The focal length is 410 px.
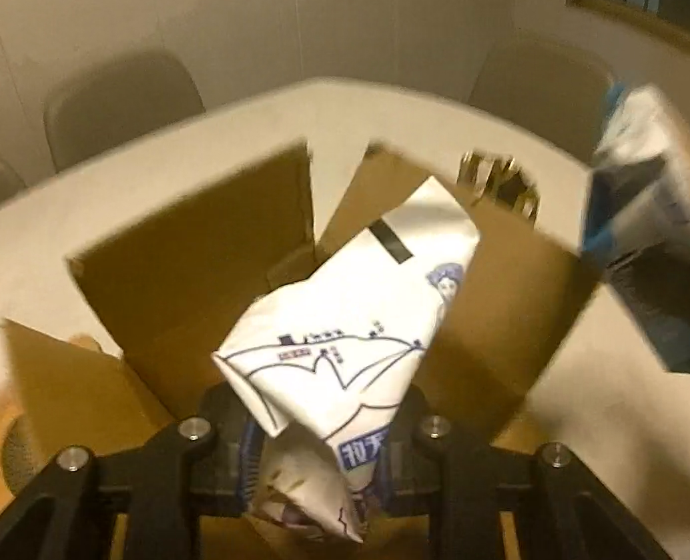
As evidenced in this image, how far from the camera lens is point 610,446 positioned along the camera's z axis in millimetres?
258

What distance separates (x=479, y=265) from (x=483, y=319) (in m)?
0.027

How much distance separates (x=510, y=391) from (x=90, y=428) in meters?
0.185

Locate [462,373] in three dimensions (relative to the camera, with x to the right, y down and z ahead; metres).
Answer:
(0.061, 0.049, 0.204)

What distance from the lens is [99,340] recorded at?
33.3 cm

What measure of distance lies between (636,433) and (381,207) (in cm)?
28.6

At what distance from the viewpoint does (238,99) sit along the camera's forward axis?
1.068 m

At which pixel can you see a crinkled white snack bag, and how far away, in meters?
(347, 325), 0.093 meters

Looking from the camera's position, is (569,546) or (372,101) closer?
(569,546)

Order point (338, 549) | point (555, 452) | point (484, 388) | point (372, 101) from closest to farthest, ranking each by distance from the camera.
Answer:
point (555, 452) → point (484, 388) → point (338, 549) → point (372, 101)

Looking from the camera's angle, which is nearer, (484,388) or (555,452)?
(555,452)

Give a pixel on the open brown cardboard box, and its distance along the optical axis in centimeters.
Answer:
[195, 260], 19.4 centimeters

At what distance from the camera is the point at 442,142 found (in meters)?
0.560

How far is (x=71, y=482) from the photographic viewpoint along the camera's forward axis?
0.187ft

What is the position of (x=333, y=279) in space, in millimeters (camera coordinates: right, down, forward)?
(-3, 0, 101)

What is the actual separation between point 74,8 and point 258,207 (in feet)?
3.043

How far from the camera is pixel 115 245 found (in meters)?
0.155

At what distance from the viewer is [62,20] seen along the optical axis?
2.070ft

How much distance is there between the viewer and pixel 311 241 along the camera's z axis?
248 mm
